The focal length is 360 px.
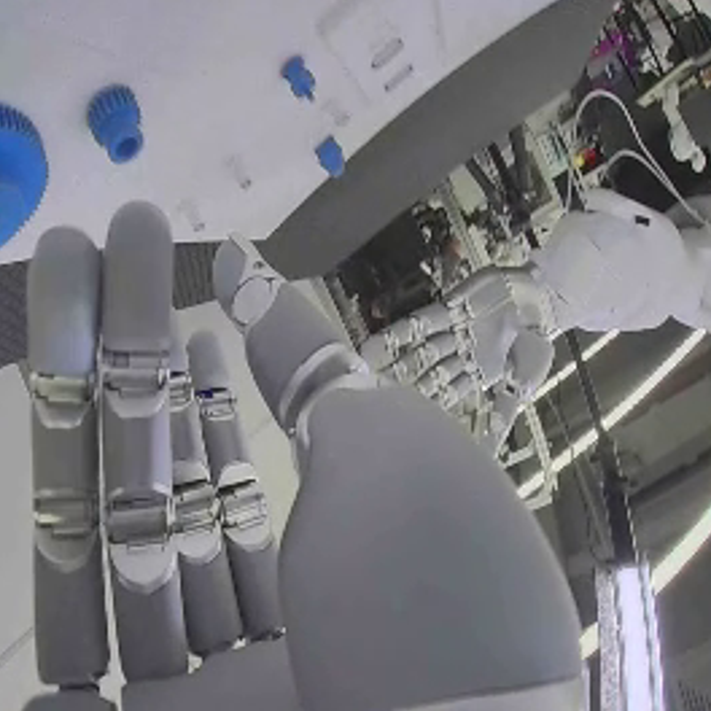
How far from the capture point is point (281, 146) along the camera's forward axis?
0.258 metres

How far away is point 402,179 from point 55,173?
18.99 inches

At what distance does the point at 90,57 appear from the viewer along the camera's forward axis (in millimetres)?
99

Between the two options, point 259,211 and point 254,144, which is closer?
point 254,144

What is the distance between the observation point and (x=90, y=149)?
0.134 meters

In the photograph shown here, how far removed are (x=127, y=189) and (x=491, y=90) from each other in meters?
0.415

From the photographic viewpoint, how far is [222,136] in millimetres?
203

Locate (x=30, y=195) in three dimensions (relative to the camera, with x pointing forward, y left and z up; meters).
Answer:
(0.104, 0.124, 0.057)

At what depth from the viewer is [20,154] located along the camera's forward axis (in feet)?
0.298

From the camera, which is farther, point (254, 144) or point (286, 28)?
point (254, 144)

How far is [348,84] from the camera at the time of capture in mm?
238

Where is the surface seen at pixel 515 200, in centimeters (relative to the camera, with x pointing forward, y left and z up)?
(78.2, -36.6, 28.7)

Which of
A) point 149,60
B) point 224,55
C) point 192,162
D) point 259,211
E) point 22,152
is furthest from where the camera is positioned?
point 259,211

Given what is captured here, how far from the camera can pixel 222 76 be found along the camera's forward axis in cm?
16.0

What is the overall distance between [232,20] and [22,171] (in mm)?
100

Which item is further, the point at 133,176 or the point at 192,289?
the point at 192,289

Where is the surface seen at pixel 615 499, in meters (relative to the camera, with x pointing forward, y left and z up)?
(0.634, -0.547, -0.215)

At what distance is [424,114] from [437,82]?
0.055 m

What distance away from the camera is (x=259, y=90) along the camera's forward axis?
0.188 m

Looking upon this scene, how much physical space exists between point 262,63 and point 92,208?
0.113m

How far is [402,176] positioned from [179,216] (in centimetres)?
36.6

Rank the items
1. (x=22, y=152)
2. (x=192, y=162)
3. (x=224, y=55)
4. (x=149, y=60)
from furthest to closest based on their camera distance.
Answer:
(x=192, y=162)
(x=224, y=55)
(x=149, y=60)
(x=22, y=152)

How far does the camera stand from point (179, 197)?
0.225 meters
